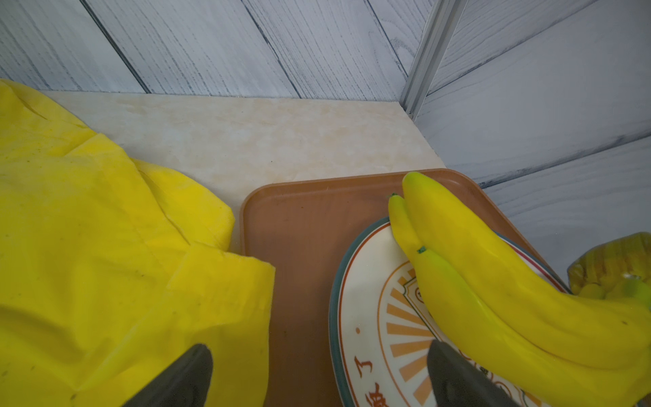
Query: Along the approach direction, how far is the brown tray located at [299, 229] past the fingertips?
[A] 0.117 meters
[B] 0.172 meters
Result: [A] 0.117 meters
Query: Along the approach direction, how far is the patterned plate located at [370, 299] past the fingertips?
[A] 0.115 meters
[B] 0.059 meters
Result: [B] 0.059 meters
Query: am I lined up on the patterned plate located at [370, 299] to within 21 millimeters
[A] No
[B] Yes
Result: [A] No
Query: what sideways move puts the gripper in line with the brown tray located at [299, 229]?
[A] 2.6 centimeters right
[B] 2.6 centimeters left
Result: [B] 2.6 centimeters left
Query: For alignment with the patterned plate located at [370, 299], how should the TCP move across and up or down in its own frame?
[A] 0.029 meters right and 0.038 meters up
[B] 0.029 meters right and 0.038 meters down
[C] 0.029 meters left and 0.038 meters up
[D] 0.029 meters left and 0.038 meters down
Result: [B] 0.029 meters right and 0.038 meters down
